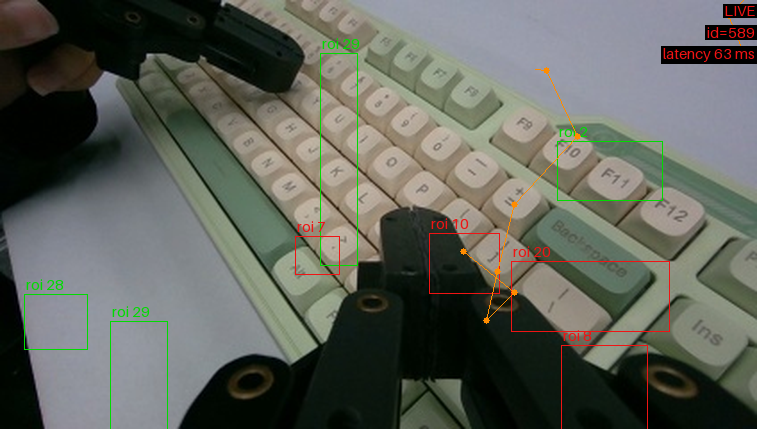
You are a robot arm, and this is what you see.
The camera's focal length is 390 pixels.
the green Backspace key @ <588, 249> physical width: 1.7 cm
